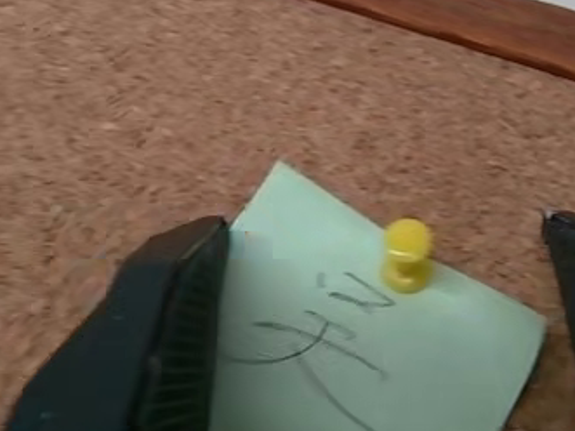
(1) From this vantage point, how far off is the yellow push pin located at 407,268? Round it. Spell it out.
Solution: four inches
